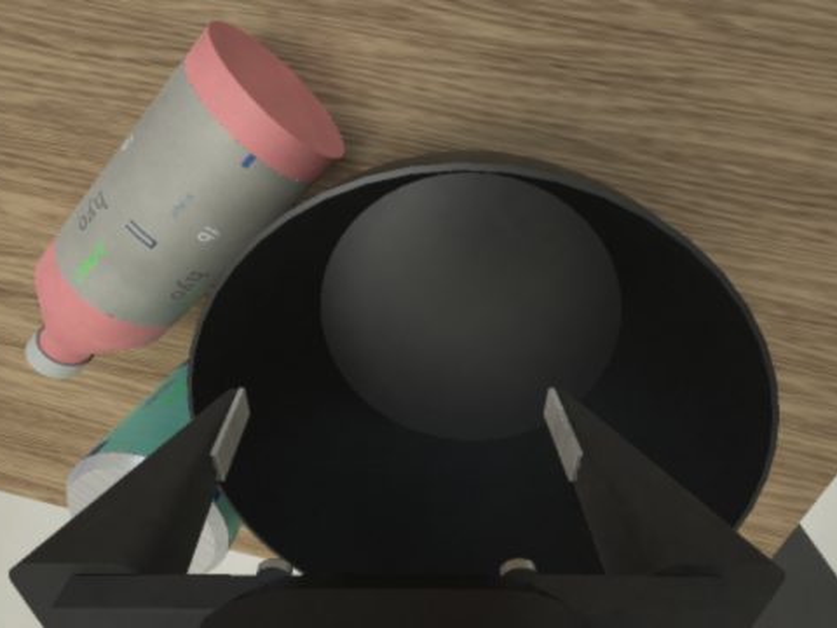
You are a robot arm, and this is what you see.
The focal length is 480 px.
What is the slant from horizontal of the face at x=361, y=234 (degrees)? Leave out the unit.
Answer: 0
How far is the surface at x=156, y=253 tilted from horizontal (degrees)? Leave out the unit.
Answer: 19
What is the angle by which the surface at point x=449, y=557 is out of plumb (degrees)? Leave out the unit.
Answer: 5
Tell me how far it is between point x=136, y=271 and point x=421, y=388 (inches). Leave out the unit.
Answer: 6
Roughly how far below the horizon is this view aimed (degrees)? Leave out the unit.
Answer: 63
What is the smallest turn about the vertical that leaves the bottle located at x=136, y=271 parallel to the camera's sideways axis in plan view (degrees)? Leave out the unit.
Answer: 41
